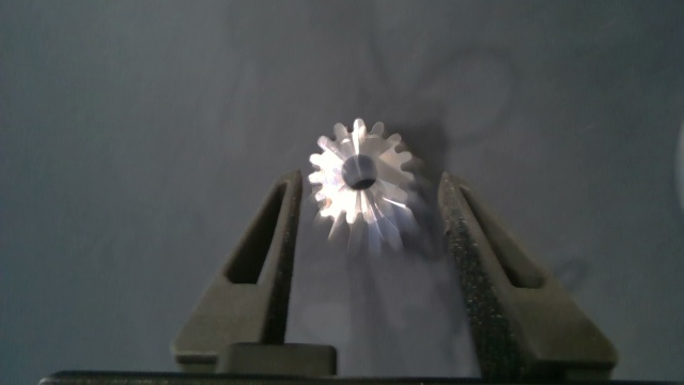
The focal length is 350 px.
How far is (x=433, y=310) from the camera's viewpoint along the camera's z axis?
0.203 meters

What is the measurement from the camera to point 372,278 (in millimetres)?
205

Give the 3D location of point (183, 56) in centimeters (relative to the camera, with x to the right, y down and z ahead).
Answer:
(-9.3, -8.0, 20.1)

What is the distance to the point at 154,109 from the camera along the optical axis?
207mm

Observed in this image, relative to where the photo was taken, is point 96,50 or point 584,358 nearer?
point 584,358

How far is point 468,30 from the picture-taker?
183mm

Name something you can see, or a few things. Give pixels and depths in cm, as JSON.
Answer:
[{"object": "larger gear", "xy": [361, 187], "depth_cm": 15.8}]

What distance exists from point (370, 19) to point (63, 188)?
0.217 metres

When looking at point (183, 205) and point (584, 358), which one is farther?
point (183, 205)

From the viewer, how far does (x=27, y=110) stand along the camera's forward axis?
21.7cm

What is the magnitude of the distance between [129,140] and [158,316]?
11.3 cm

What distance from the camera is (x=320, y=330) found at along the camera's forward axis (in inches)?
8.39

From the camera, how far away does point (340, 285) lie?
0.208 metres

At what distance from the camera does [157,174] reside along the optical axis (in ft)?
0.695

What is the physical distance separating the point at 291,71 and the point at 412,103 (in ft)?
0.229

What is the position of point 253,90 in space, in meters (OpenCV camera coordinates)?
(-0.051, -0.059, 0.199)

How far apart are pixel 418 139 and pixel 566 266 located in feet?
0.360

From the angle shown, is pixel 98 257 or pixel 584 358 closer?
pixel 584 358
